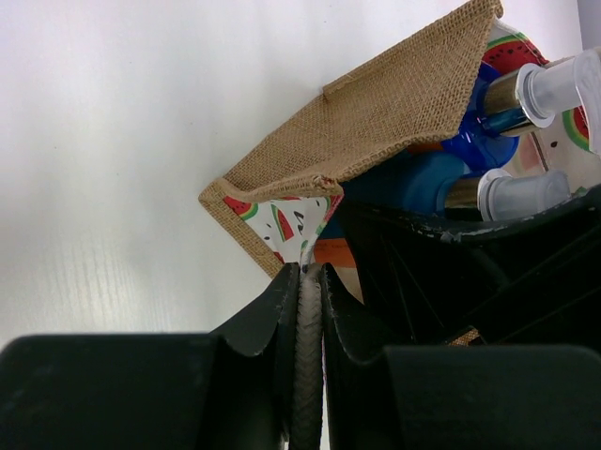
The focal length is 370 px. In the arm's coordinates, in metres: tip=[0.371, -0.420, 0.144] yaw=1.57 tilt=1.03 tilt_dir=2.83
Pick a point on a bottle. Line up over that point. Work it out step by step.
Bottle: at (514, 103)
Going straight down, the gripper lands at: (231, 266)
Gap right in the image ≈ 0.078 m
Gap up in the image ≈ 0.070 m
Image right, in the arm's axes = (cos(yaw), sin(yaw)) = (cos(1.57), sin(1.57)) = (0.001, 1.000)
Image up, in the arm's axes = (-sin(yaw), cos(yaw)) = (-1.000, 0.001)
Move = gap right × image right + gap up × image up = 0.078 × (0.001, 1.000) + 0.070 × (-1.000, 0.001) = (-0.070, 0.078) m
New position = tip + move = (0.371, -0.420) + (-0.070, 0.078) = (0.301, -0.342) m
Distance to move = √((-0.070)² + 0.078²) = 0.105 m
Lined up already (within 0.02 m)? 0.105 ≥ 0.02, so no
